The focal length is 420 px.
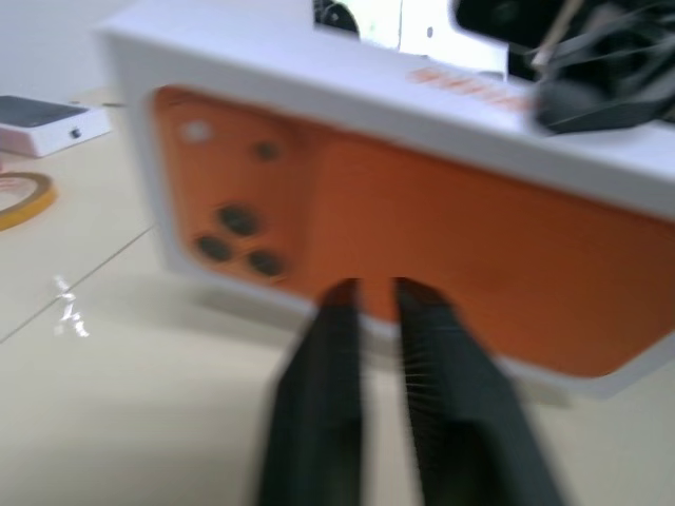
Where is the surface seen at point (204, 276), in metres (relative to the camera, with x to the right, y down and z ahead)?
(-0.060, 0.010, 0.186)

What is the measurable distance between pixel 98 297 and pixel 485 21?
0.805ft

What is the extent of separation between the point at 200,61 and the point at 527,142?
8.8cm

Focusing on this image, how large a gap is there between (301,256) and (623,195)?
0.101 metres

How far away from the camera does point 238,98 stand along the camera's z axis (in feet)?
0.383

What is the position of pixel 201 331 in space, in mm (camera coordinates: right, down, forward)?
(-71, 40, 215)

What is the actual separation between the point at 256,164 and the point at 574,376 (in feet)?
0.453

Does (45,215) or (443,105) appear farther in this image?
(45,215)

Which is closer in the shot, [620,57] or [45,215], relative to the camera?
[620,57]

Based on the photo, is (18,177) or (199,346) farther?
(18,177)

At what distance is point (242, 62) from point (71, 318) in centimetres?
18.8

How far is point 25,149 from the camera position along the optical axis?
17.17 inches

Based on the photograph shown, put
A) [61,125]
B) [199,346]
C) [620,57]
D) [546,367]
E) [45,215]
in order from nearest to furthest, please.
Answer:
[620,57]
[546,367]
[199,346]
[45,215]
[61,125]

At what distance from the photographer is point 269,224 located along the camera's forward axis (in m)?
0.149

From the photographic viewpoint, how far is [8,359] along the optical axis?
0.202 metres

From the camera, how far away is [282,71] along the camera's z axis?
4.24 inches

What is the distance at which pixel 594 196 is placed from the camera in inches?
4.17

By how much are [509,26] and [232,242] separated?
0.147 metres

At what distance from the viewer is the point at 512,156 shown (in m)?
0.105

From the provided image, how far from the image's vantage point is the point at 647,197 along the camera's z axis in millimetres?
102

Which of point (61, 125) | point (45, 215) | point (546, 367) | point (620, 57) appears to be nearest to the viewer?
point (620, 57)

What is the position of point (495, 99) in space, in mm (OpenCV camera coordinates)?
(42, -41, 109)

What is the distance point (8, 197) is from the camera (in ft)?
1.173
